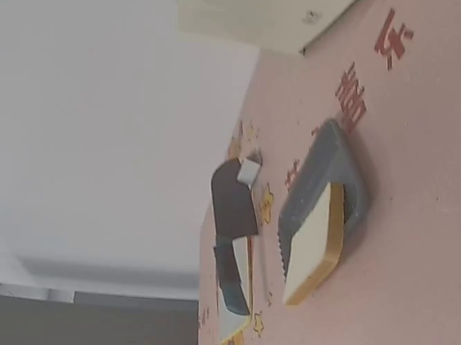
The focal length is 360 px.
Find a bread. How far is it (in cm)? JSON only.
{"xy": [316, 244], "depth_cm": 29.6}
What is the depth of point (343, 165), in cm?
29.1
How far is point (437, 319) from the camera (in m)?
0.181
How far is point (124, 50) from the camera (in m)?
0.632
